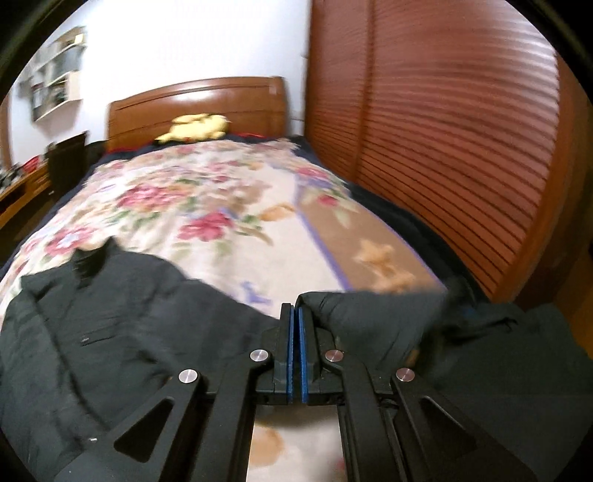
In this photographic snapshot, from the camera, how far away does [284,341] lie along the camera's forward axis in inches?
3.46

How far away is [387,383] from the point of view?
0.210 ft

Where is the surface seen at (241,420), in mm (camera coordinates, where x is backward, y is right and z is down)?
(-48, -14, 47)

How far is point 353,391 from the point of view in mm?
59

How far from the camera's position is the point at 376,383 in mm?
65

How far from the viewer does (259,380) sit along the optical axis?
6.9 cm

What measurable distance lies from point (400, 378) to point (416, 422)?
2.1cm

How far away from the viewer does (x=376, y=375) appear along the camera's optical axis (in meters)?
0.07

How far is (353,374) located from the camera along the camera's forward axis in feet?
0.22

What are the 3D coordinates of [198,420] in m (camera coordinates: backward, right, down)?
(-0.052, -0.030, 0.055)

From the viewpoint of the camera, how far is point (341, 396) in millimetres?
64

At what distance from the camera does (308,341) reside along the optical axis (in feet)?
0.29

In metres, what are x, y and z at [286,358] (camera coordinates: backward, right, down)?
(-0.078, -0.003, 0.042)
